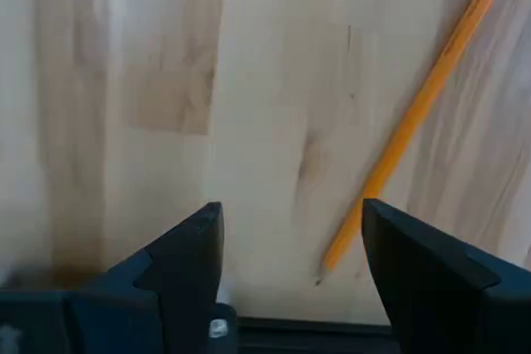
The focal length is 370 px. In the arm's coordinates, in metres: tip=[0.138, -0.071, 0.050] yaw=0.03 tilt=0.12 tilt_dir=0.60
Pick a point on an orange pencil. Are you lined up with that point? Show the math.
Orange pencil: pixel (452, 47)
Spot straight below the gripper: (265, 154)
Gap right in the picture ≈ 0.084 m
Gap up in the picture ≈ 0.048 m
Picture right, in the arm's axes = (cos(yaw), sin(yaw)) = (cos(0.03), sin(0.03)) = (1.000, 0.030)
Picture up, in the arm's axes = (-sin(yaw), cos(yaw)) = (-0.030, 1.000)
Move = gap right × picture right + gap up × picture up = 0.084 × (1.000, 0.030) + 0.048 × (-0.030, 1.000) = (0.083, 0.051) m
Target = tip + move = (0.138, -0.071) + (0.083, 0.051) = (0.221, -0.020) m
Distance to move = √(0.083² + 0.051²) = 0.097 m
Lined up (within 0.02 m)? 0.097 ≥ 0.02, so no
